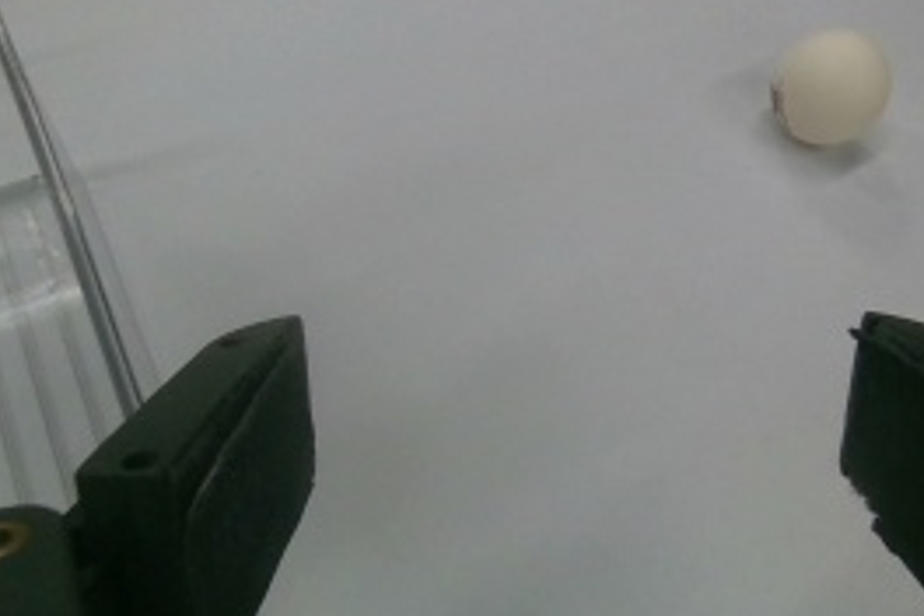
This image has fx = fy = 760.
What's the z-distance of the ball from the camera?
Roughly 25.8 cm

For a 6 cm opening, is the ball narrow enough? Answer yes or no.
Yes

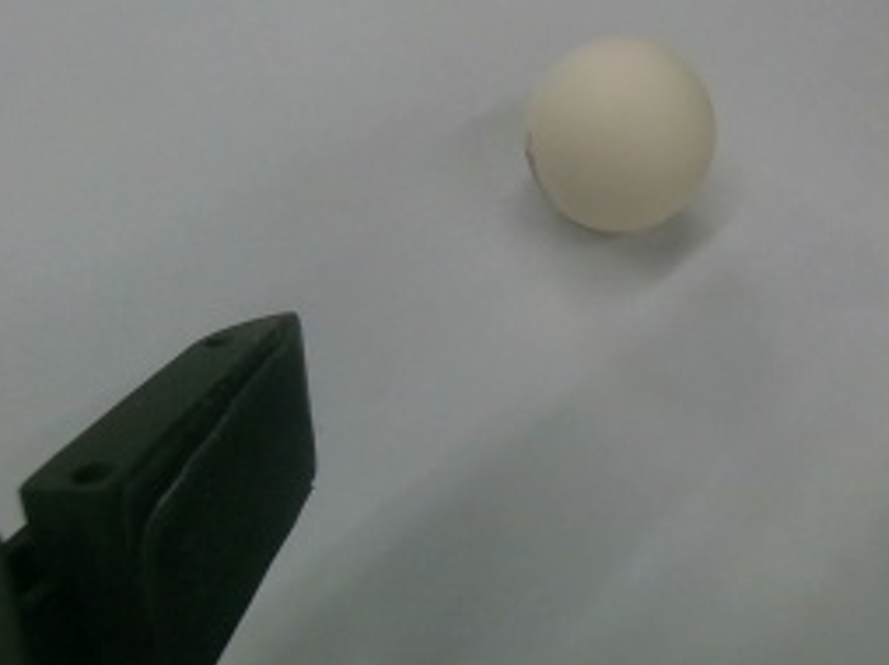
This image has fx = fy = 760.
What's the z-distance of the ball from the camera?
Roughly 14.6 cm

